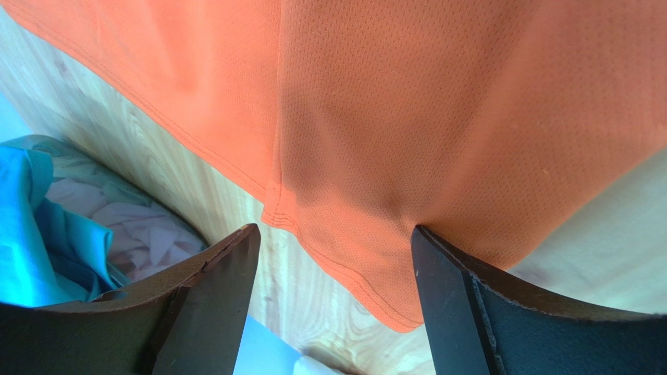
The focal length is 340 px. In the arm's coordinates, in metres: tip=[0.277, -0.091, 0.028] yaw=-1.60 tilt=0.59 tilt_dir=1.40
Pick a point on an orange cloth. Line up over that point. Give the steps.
Orange cloth: pixel (450, 115)
Where the gripper would land: (355, 211)
Gap right in the image ≈ 0.029 m
Gap up in the image ≈ 0.061 m
Image right, in the arm's axes = (cos(yaw), sin(yaw)) = (cos(-1.60), sin(-1.60)) = (-0.029, -1.000)
Image up, in the arm's axes = (-sin(yaw), cos(yaw)) = (1.000, -0.029)
Move = gap right · image right + gap up · image up = 0.029 · (-0.029, -1.000) + 0.061 · (1.000, -0.029) = (0.060, -0.031) m
New position = tip + move = (0.277, -0.091) + (0.060, -0.031) = (0.337, -0.122) m
Distance to move = √(0.060² + (-0.031)²) = 0.068 m
Lined up before moving (within 0.02 m)? 0.068 ≥ 0.02, so no
